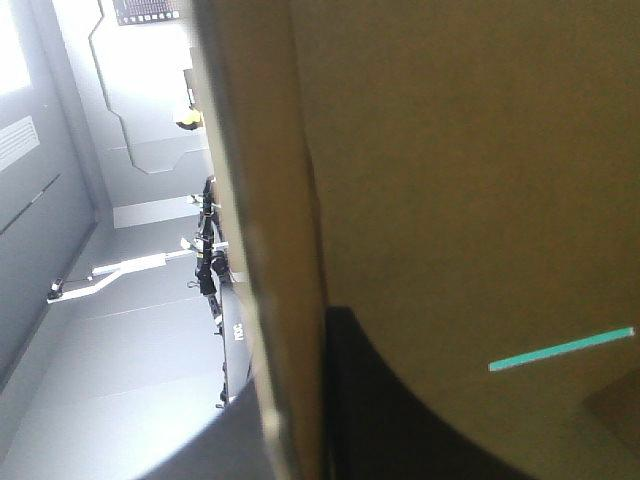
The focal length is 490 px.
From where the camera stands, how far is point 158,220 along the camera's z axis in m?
3.58

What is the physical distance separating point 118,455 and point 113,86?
6.819 ft

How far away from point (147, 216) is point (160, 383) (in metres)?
1.26

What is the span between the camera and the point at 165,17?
2.91 meters

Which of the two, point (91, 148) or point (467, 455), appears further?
point (91, 148)

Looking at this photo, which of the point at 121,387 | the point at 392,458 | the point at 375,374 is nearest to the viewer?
the point at 392,458

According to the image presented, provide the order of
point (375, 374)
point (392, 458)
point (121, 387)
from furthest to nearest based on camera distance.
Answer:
point (121, 387), point (375, 374), point (392, 458)

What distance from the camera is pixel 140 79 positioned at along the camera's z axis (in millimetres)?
3060

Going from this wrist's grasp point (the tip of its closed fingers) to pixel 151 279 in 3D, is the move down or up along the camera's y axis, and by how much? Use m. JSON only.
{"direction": "down", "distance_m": 0.419}

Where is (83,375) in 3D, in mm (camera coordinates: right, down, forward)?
(-1304, 900, 2803)

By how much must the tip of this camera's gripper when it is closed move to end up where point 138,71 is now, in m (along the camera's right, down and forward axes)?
(-1.082, -0.910, 2.914)

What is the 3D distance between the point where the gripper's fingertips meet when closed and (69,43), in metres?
3.30

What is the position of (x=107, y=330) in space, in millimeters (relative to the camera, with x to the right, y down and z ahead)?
(-1284, 711, 3071)

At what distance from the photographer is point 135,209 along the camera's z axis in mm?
3518

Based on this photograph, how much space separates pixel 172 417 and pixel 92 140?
179.4 cm

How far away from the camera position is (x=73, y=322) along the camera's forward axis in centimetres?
310.1

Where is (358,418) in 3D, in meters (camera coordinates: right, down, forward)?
(0.006, 0.030, 0.072)

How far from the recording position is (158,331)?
3094 millimetres

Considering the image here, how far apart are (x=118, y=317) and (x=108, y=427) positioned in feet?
2.55

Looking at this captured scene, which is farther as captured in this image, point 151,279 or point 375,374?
point 151,279

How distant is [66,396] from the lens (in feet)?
8.82

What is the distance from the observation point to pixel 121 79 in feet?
9.98

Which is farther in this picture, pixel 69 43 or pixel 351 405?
pixel 69 43

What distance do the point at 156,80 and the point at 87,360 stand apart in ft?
5.64

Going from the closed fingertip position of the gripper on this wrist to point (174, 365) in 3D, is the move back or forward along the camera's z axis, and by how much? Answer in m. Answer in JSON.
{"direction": "forward", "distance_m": 2.780}

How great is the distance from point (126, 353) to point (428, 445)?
3188mm

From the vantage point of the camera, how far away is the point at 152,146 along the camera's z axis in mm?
3294
